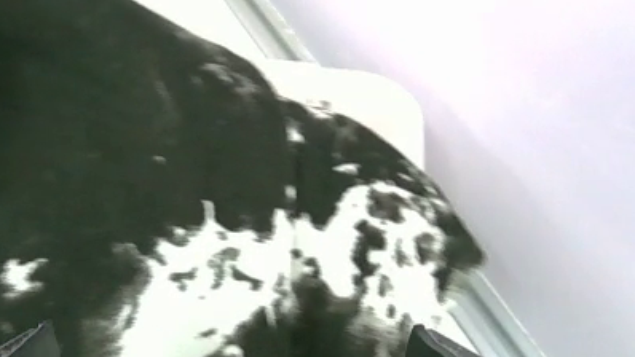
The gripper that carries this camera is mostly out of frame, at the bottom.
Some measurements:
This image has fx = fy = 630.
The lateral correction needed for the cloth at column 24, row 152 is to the left.
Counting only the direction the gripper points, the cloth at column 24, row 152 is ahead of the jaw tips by 87 millimetres.
